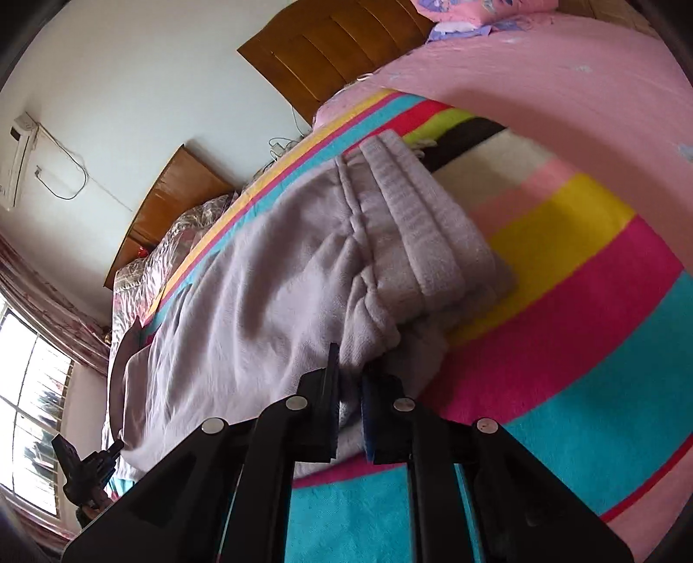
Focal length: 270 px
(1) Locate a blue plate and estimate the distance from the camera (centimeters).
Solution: The camera can't see the blue plate from here.
(2) Which one is more in the foreground, the surface at (x=395, y=201) or the surface at (x=172, y=119)?
Solution: The surface at (x=395, y=201)
(3) The surface at (x=335, y=481) and the surface at (x=266, y=140): which is further from the camera?
Solution: The surface at (x=266, y=140)
